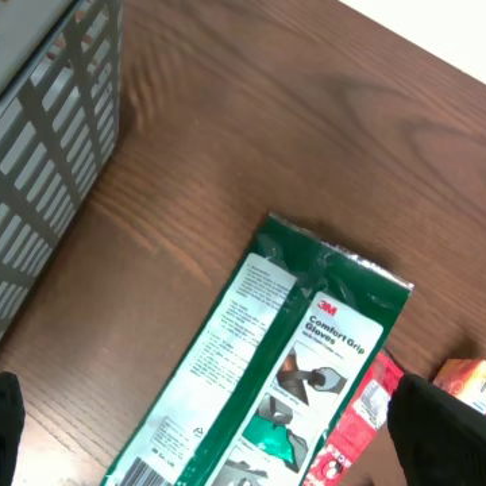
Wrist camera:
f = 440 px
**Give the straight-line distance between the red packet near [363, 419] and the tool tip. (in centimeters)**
It measures 31.3 centimeters.

